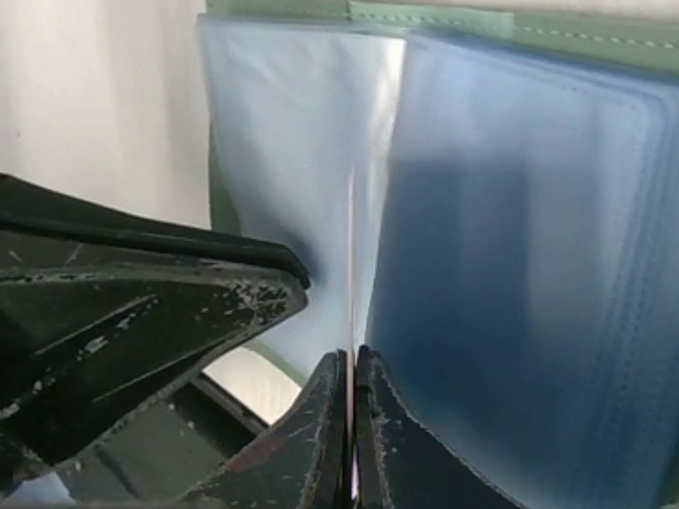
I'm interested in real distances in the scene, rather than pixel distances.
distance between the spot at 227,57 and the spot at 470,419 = 4.2 in
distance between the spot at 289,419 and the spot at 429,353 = 2.1 in
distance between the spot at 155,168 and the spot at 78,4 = 3.3 in
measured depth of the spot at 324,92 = 6.5 in
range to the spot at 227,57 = 7.3 in
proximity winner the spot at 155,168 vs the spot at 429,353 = The spot at 429,353
